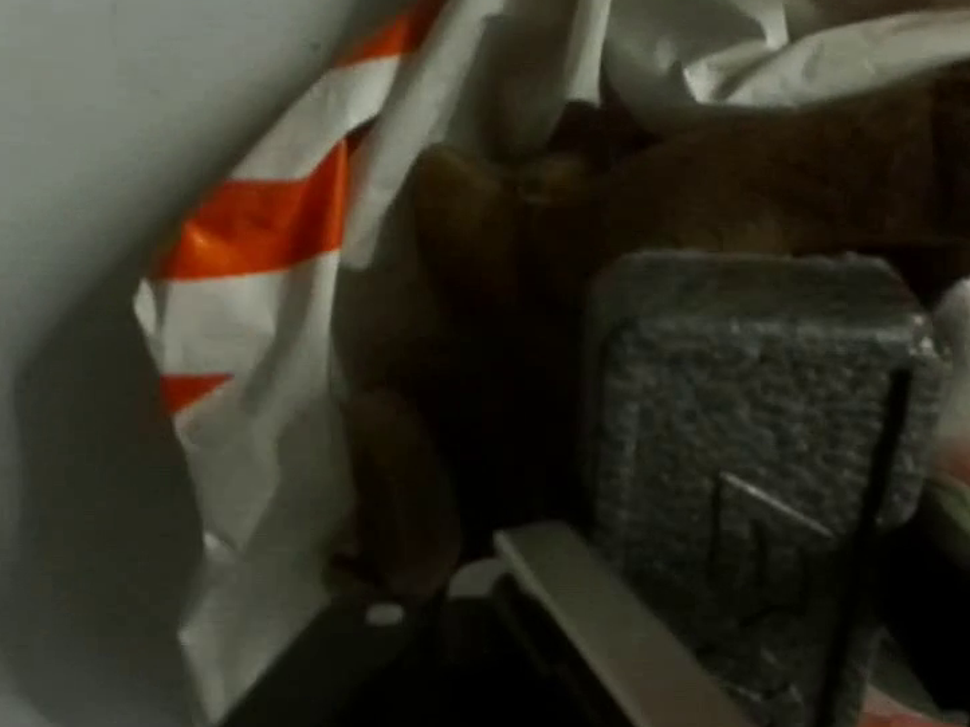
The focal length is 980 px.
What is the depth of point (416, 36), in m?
0.21
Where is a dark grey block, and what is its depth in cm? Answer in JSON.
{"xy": [734, 364], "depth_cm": 13.3}
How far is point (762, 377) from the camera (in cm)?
13.4
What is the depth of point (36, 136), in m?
0.23
